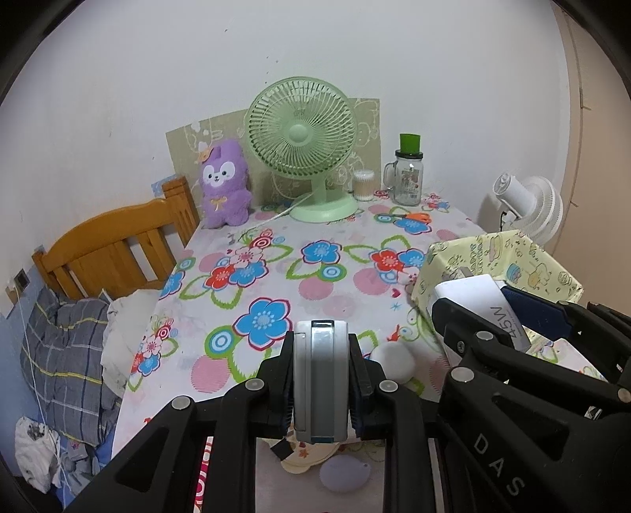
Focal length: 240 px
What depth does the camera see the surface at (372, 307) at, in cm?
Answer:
32.8 cm, roughly.
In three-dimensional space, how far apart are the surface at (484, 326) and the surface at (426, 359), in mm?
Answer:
My estimate is 196 mm.
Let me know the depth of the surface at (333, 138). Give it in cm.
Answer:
About 39.6 cm from the camera.
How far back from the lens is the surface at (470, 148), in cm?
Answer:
The depth is 62.0 cm.
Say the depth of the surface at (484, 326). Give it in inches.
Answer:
Depth: 3.2 in.
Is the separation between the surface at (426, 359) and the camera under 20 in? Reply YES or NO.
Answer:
YES
